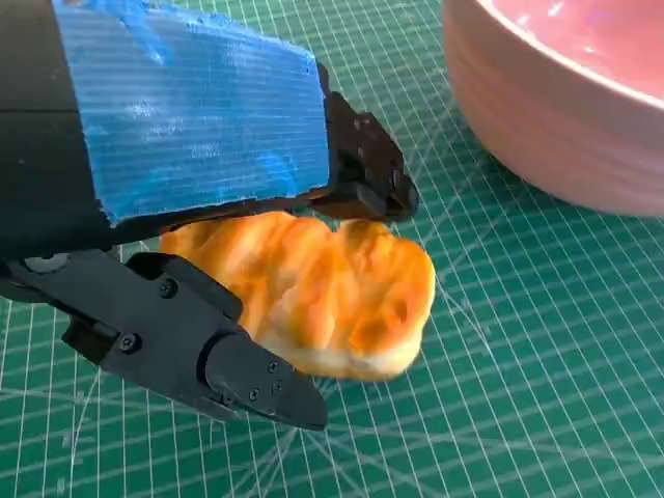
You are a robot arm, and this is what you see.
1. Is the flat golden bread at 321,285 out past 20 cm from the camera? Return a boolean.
false
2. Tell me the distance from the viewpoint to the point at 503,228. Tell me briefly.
Looking through the camera, the point at 503,228 is about 20.6 cm away.
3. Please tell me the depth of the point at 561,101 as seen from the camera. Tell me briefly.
Seen from the camera, the point at 561,101 lies at a depth of 13.3 cm.
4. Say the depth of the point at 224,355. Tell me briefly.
The point at 224,355 lies at roughly 9.0 cm from the camera.
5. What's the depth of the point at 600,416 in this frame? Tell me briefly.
Seen from the camera, the point at 600,416 lies at a depth of 16.3 cm.
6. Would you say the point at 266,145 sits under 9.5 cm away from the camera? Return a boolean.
true
